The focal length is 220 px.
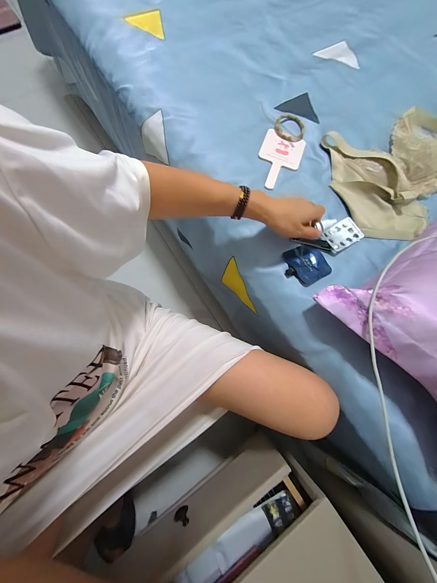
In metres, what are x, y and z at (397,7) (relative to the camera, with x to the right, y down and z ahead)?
(0.519, -0.819, 0.636)

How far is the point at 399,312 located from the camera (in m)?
0.287

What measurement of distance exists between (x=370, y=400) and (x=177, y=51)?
0.842m

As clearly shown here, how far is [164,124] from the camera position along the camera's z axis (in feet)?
1.570

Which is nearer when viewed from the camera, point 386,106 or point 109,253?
point 109,253

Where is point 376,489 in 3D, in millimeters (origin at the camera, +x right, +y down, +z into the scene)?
(282, 353, 391)

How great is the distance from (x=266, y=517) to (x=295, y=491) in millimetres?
71

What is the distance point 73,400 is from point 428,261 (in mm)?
536

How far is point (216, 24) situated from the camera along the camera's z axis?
571 mm

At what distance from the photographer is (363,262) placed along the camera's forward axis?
41.4cm

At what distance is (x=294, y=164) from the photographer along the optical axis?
1.520 ft

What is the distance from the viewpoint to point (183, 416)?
1.466 ft

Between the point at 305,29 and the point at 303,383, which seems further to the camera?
the point at 305,29

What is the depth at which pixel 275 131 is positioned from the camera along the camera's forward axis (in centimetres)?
47.7

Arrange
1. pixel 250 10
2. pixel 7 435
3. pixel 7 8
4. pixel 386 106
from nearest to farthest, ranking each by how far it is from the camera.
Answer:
pixel 7 435, pixel 386 106, pixel 250 10, pixel 7 8

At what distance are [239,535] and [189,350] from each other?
13.60 inches

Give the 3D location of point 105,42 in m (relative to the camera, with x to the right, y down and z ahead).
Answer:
(-0.276, -0.607, 0.537)

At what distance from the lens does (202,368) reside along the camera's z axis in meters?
0.348

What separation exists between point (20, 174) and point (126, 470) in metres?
0.507

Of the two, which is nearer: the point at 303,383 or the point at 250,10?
the point at 303,383

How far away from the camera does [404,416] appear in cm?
33.1

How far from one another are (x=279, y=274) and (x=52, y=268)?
32.6 centimetres

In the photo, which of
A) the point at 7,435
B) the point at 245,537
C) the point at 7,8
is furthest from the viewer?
the point at 7,8
